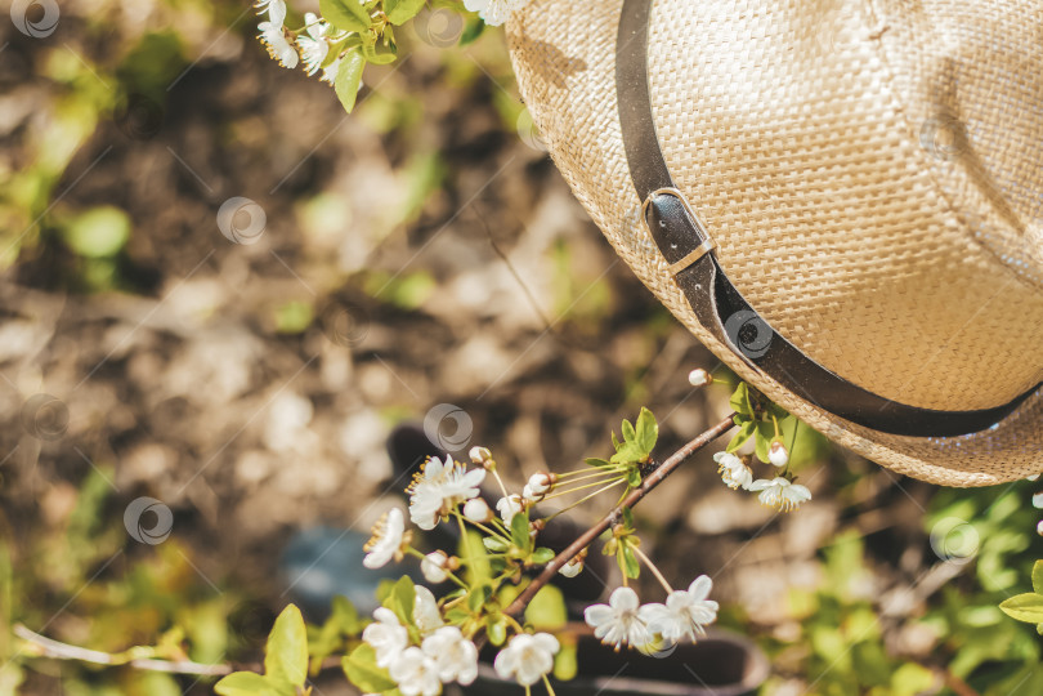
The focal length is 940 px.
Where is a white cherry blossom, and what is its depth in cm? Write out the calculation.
Position in the image: (441, 490)
Edges: (410, 516), (484, 469)
Span in the image = sqrt((484 - 410)^2 + (516 - 469)^2) = 88 px
Physical span ≈ 3.1 cm
Distance = focal length * physical span / span in the image = 940 * 3.1 / 88 = 33.1 cm
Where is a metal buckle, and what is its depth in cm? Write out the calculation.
Position in the image: (698, 226)
Edges: (657, 188), (698, 259)
Span in the image = sqrt((698 - 657)^2 + (259 - 188)^2) = 82 px
Physical span ≈ 3.0 cm
Distance = focal length * physical span / span in the image = 940 * 3.0 / 82 = 34.4 cm
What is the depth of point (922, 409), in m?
0.34
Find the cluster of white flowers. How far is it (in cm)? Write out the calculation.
Position in the image: (653, 616)
Edges: (590, 625), (716, 607)
Span in the image = sqrt((716 - 590)^2 + (625 - 607)^2) = 127 px
Physical span ≈ 4.7 cm
Distance = focal length * physical span / span in the image = 940 * 4.7 / 127 = 34.8 cm
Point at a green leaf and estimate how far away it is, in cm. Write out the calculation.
Position in the image: (287, 648)
Edges: (285, 681), (290, 605)
Span in the image = sqrt((290 - 285)^2 + (681 - 605)^2) = 76 px
Physical span ≈ 2.8 cm
Distance = focal length * physical span / span in the image = 940 * 2.8 / 76 = 34.6 cm
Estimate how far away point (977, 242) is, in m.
0.30
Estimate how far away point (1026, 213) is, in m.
0.32
